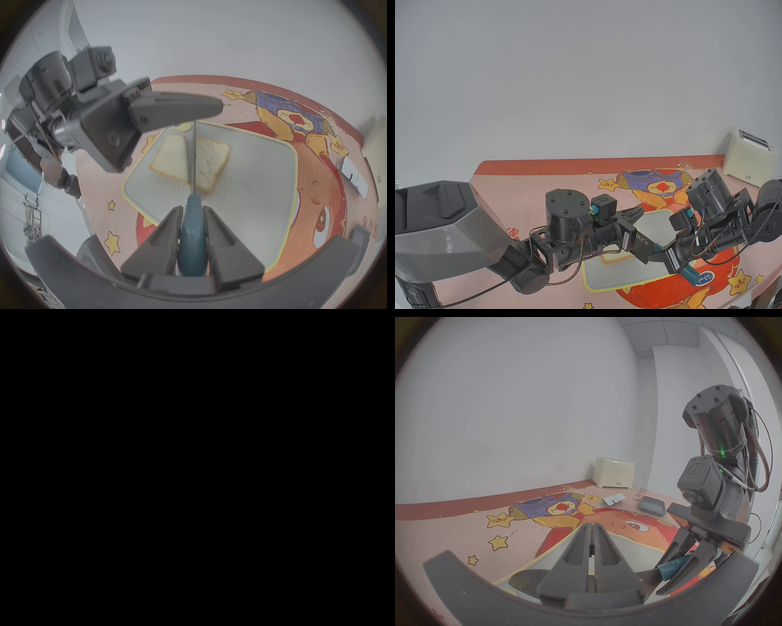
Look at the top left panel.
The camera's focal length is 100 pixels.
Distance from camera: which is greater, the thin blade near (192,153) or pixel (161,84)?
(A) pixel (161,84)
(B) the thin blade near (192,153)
A
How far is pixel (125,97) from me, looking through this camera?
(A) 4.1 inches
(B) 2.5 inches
B
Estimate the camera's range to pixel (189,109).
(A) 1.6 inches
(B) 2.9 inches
B
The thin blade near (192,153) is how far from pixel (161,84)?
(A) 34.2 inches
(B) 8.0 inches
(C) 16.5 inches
C
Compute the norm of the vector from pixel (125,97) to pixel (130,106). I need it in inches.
0.3 inches
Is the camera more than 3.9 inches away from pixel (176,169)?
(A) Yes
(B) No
A
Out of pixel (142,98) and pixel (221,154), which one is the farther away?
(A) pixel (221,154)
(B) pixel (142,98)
A
